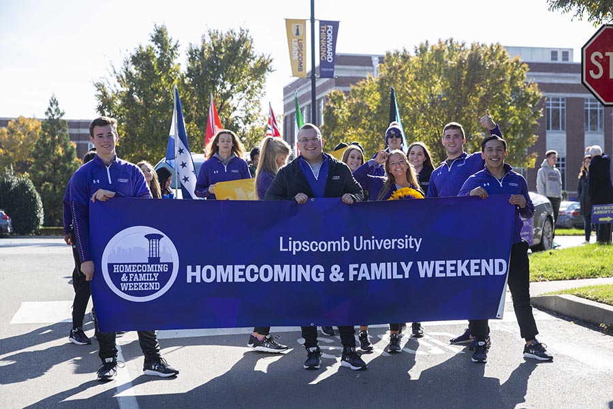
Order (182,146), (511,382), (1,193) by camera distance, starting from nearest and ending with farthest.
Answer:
(511,382) → (182,146) → (1,193)

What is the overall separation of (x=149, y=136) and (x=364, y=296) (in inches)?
1217

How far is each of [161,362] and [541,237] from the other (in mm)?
10748

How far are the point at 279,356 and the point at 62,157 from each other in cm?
4852

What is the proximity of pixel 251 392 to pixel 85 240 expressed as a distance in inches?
69.1

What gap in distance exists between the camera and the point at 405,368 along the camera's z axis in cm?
614

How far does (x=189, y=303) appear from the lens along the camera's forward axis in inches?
223

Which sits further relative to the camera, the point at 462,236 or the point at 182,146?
the point at 182,146

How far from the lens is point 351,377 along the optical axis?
5.85 meters

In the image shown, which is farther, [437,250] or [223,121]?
[223,121]

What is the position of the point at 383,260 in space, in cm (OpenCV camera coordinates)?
(63, 46, 591)

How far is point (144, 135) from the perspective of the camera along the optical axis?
35469 millimetres

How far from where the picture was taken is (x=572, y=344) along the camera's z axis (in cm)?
691

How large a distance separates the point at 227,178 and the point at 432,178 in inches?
119

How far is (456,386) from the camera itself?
5539mm

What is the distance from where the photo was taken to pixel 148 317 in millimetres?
5652

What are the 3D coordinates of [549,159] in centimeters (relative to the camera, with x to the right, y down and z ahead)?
(541, -101, 1587)

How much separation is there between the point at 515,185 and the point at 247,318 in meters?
2.63

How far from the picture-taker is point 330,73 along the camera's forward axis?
2764cm

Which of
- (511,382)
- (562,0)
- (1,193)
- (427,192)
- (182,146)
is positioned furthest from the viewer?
(1,193)

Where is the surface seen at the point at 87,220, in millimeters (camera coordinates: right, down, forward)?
(-1755, 128, 5727)

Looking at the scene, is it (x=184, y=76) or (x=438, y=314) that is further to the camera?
(x=184, y=76)

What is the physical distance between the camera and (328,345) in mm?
7148
